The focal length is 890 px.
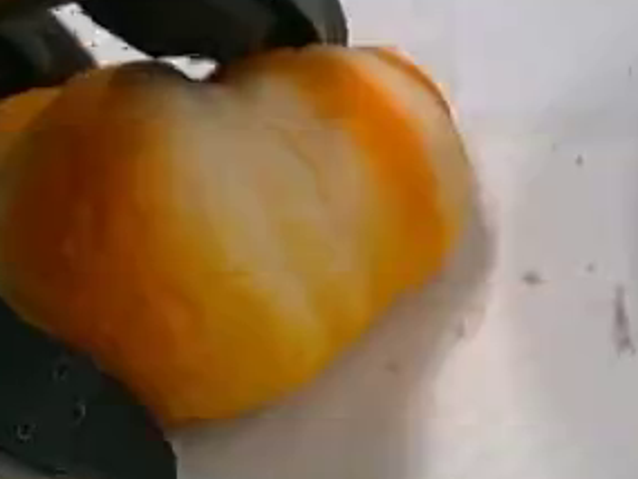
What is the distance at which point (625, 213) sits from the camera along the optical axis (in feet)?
0.55

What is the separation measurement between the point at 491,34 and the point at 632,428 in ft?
0.37

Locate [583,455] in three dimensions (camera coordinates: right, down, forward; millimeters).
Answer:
(37, 31, 135)

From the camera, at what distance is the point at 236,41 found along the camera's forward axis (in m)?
0.13

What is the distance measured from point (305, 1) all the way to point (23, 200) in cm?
5.5

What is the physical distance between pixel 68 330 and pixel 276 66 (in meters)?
0.05

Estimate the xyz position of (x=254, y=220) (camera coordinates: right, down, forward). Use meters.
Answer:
(-0.010, -0.003, 0.128)

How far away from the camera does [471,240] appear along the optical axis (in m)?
0.17

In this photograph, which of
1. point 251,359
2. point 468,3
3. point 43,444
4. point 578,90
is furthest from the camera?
point 468,3

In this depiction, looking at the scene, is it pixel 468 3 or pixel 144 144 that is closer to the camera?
pixel 144 144

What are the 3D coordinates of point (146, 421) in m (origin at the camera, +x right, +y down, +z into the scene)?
(-0.025, 0.027, 0.128)

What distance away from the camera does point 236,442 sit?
0.473 ft

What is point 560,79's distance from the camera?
201 millimetres

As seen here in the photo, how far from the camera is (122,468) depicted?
0.397 ft

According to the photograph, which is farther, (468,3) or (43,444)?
(468,3)

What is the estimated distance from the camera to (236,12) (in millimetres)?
128

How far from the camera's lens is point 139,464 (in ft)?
0.41

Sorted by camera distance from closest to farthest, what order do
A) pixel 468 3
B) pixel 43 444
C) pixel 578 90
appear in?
pixel 43 444 < pixel 578 90 < pixel 468 3

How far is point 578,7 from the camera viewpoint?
0.22m

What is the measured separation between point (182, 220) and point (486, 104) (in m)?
0.10

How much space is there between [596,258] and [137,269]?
0.08m

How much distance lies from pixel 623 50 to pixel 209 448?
0.425ft
